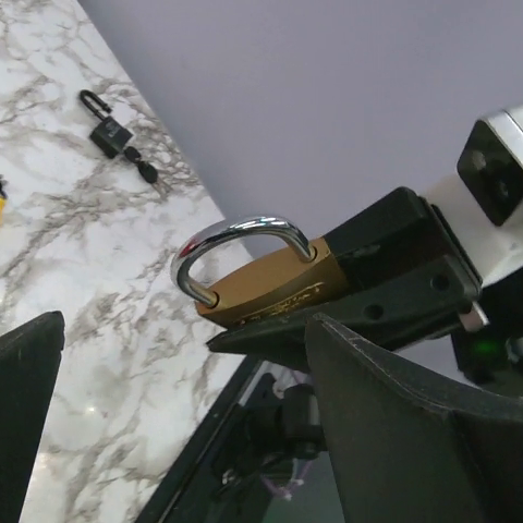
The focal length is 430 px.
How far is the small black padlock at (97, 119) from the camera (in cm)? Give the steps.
True size ≈ 11.1 cm
Edge pixels: (78, 95), (122, 150)
Apparent size = √((122 - 78)² + (150 - 95)²) = 70 px
Depth = focal length × true size / apparent size = 430 × 11.1 / 70 = 68.2 cm
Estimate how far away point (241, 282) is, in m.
0.20
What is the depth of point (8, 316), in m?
0.46
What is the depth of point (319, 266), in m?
0.20
